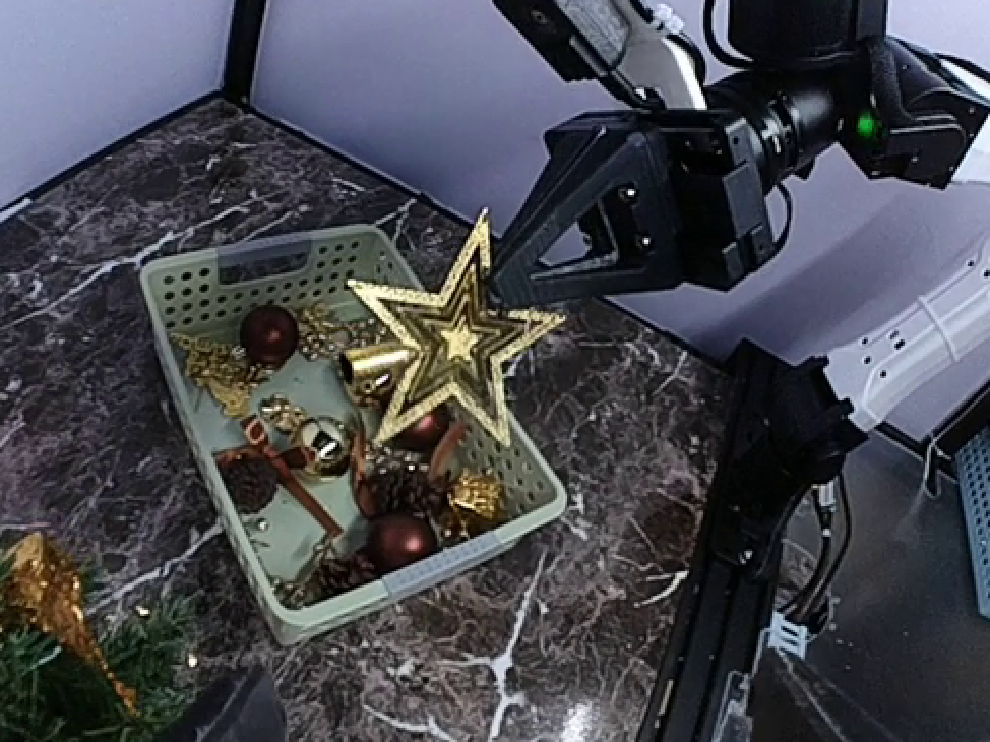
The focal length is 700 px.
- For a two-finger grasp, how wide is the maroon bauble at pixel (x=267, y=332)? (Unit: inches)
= 1.8
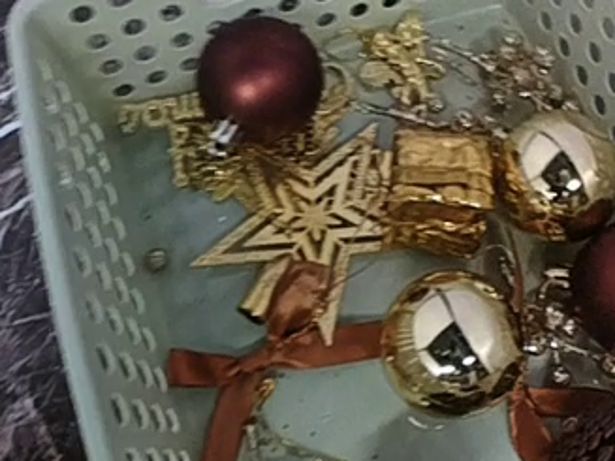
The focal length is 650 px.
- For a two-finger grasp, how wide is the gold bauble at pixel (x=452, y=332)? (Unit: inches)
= 1.7
